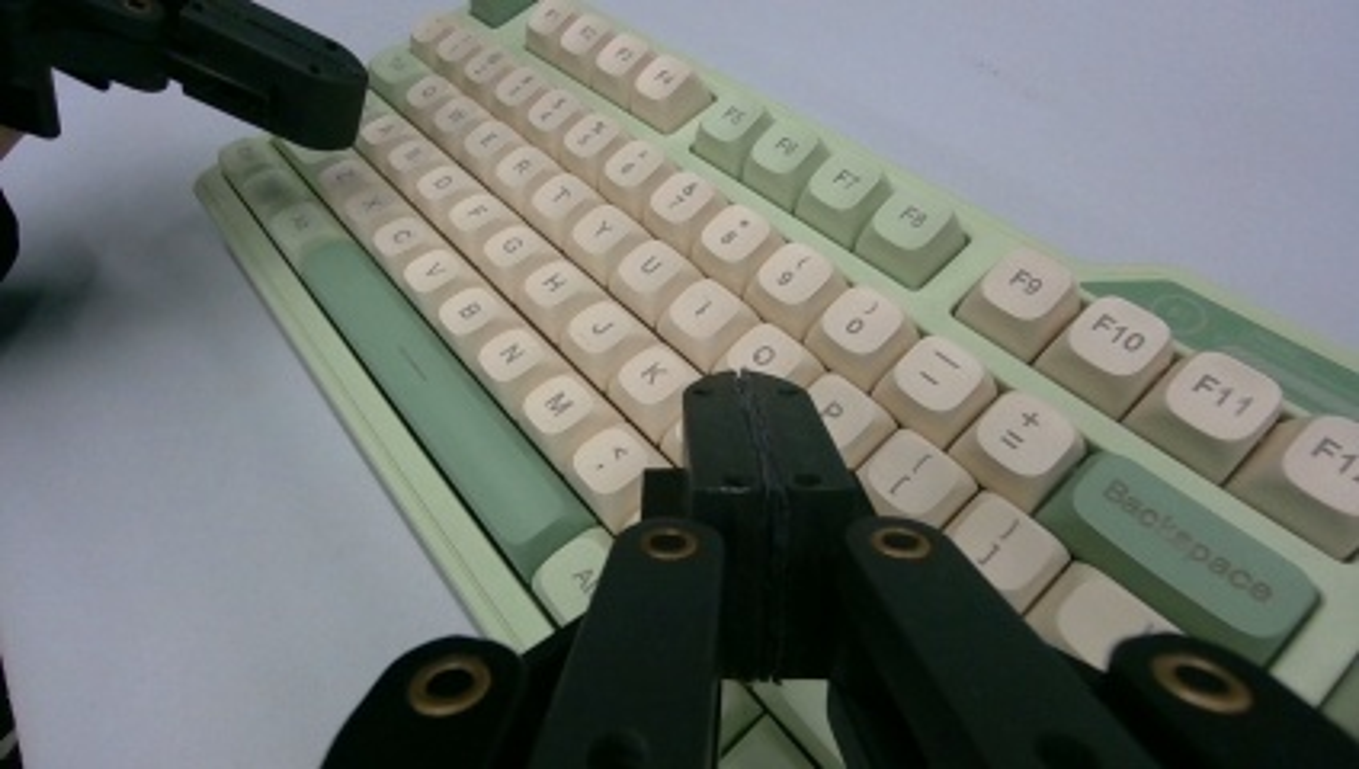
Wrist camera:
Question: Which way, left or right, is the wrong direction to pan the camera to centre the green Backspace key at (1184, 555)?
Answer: Left.

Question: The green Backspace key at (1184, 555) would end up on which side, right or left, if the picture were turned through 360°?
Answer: Right.

